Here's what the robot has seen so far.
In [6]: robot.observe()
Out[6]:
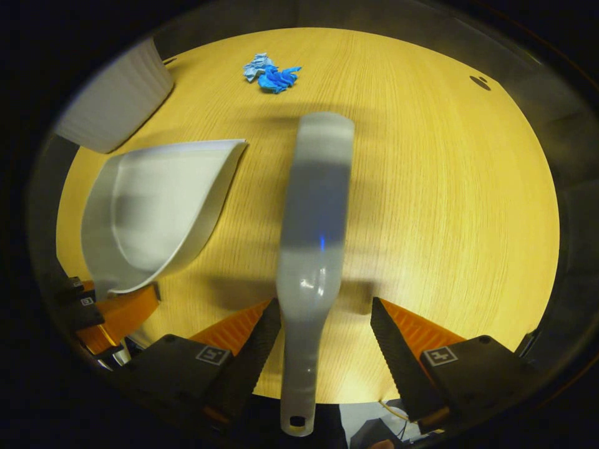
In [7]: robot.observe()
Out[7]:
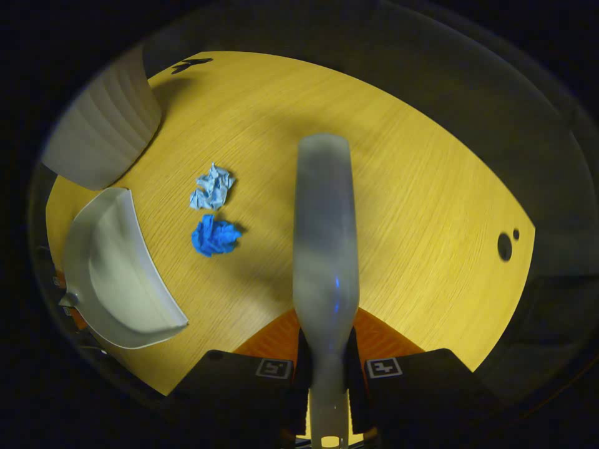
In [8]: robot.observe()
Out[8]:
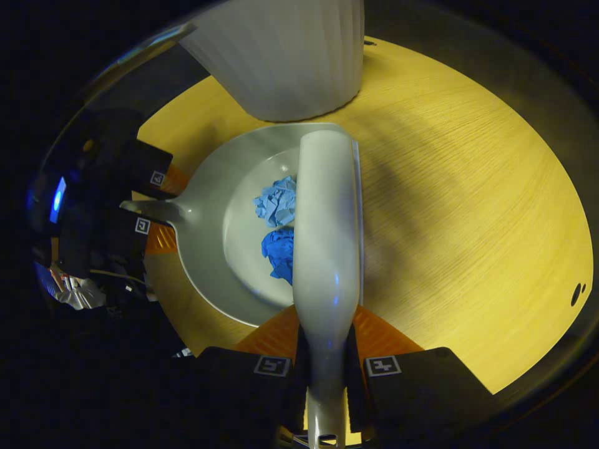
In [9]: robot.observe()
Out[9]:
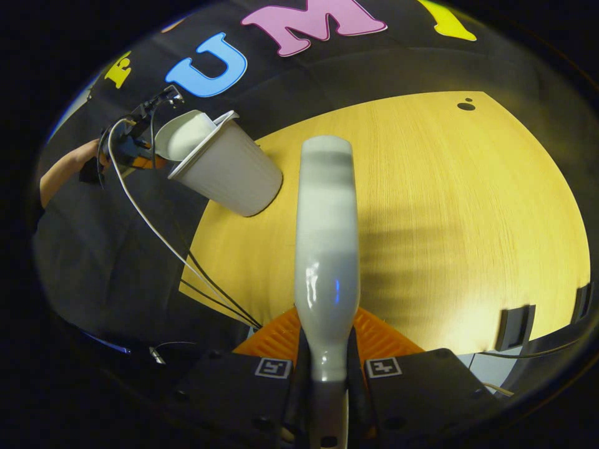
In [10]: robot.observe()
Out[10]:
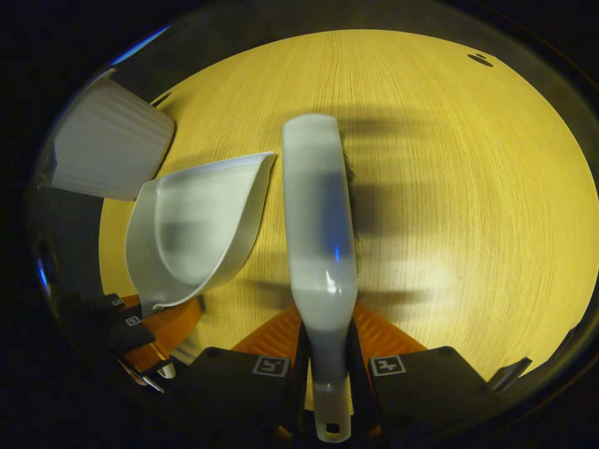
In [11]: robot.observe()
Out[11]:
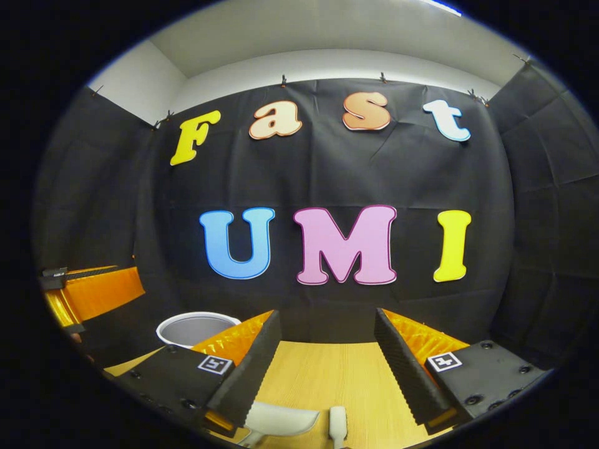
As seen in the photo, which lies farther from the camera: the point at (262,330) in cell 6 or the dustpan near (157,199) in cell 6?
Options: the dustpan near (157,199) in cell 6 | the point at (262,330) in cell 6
the dustpan near (157,199) in cell 6
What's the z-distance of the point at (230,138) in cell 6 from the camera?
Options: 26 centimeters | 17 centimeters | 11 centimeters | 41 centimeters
17 centimeters
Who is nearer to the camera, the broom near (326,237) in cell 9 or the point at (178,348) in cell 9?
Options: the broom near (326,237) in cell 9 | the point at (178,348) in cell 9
the broom near (326,237) in cell 9
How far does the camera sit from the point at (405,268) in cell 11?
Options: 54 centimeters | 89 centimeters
54 centimeters
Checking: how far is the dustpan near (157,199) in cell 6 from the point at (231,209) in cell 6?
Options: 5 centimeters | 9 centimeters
9 centimeters
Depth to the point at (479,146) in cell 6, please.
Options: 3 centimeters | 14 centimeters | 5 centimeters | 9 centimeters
14 centimeters
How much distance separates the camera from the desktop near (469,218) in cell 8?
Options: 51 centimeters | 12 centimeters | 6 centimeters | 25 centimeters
12 centimeters
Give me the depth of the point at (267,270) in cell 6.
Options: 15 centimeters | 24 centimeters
15 centimeters
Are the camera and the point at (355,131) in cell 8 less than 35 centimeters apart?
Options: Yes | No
Yes
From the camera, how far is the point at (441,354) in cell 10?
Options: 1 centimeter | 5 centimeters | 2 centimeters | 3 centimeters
5 centimeters
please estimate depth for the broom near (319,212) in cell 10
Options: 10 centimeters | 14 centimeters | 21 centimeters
10 centimeters
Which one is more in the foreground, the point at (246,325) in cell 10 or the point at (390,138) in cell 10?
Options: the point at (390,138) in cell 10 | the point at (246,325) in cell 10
the point at (390,138) in cell 10
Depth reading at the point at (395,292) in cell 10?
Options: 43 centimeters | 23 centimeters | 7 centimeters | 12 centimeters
12 centimeters
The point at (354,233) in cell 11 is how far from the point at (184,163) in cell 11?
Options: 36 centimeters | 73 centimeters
73 centimeters
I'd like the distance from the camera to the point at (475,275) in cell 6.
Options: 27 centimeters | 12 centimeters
12 centimeters
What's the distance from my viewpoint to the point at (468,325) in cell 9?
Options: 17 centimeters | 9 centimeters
17 centimeters
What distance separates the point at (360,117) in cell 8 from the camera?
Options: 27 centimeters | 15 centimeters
15 centimeters
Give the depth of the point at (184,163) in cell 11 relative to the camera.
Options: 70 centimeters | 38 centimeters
70 centimeters
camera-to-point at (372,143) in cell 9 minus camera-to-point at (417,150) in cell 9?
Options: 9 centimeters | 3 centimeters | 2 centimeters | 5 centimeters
9 centimeters
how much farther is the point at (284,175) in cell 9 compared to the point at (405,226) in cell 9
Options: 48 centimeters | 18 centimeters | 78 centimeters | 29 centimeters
29 centimeters
